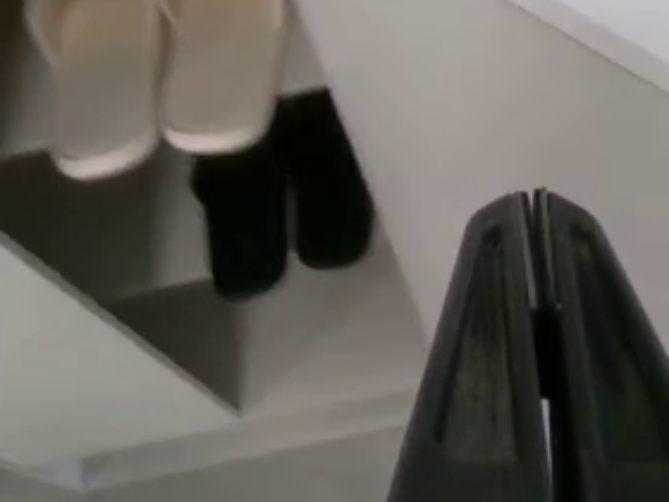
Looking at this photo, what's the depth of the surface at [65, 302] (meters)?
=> Its depth is about 0.653 meters.
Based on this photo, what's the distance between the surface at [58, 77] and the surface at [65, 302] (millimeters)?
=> Best guess: 174 millimeters.
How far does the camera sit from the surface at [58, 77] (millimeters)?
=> The camera is 593 millimeters from the surface at [58, 77].
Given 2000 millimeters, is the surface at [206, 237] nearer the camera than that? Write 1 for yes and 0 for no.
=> 1
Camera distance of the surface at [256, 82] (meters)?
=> Close to 0.546 meters.
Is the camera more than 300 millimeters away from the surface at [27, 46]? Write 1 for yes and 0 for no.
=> 1
